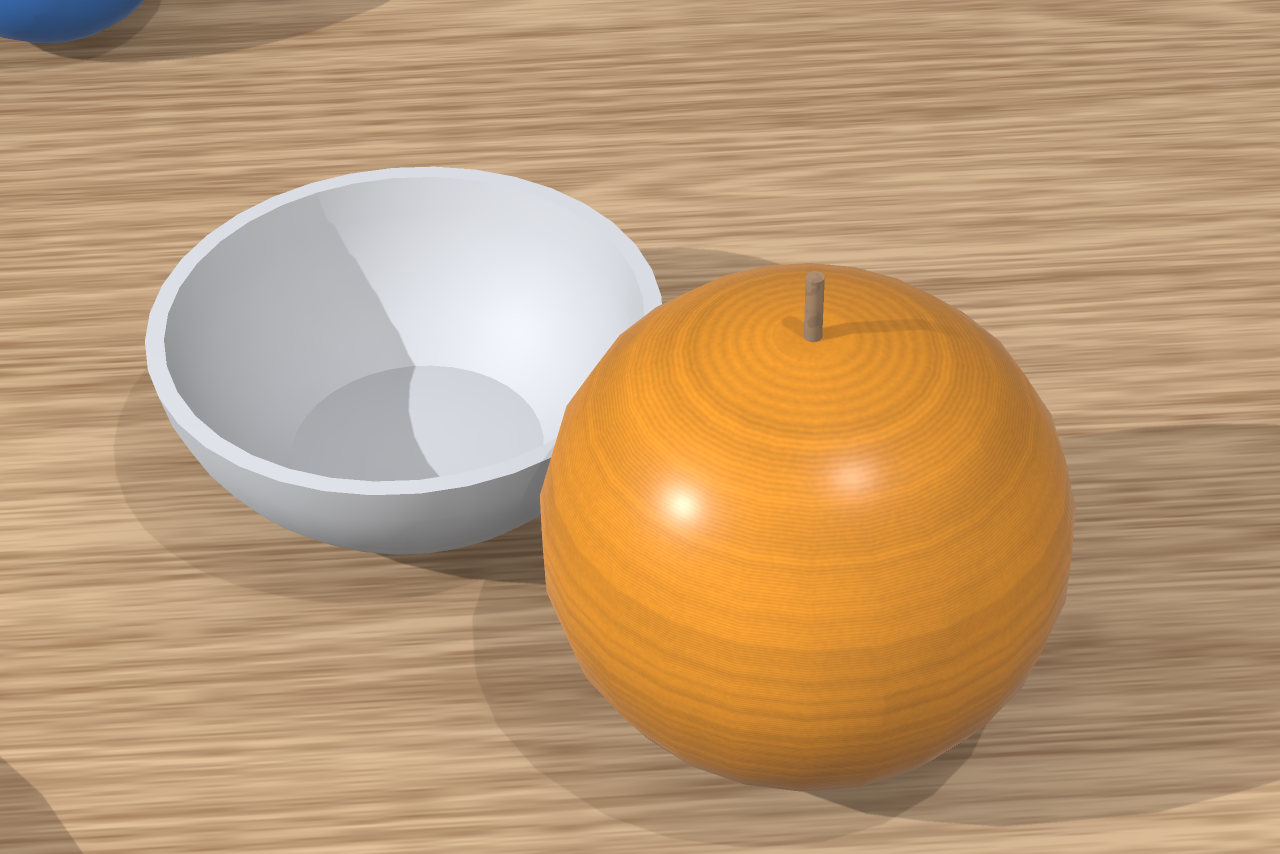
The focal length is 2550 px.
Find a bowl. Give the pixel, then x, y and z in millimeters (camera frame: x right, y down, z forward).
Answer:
(392,350), at (-43, -13, 444)

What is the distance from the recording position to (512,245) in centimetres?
44.0

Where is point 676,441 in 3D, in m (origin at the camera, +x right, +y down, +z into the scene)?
(0.005, 0.002, 0.338)

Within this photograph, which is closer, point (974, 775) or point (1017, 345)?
point (974, 775)

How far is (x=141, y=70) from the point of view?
52.1 centimetres

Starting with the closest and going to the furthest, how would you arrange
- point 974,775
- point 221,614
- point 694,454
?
point 694,454 < point 974,775 < point 221,614

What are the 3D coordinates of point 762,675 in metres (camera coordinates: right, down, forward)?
(0.016, 0.033, 0.335)

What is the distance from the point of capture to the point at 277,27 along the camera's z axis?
1.745ft

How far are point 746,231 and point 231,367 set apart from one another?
105 millimetres

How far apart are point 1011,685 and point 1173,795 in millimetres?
39

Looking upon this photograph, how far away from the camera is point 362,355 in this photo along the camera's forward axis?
0.442m

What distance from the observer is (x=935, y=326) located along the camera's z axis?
0.350 m

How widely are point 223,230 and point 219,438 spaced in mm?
53

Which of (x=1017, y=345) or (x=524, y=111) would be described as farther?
(x=524, y=111)

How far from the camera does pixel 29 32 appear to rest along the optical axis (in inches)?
20.05

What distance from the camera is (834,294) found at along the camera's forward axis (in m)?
0.352

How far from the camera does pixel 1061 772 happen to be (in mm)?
378

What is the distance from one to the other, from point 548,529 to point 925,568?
5.6 centimetres
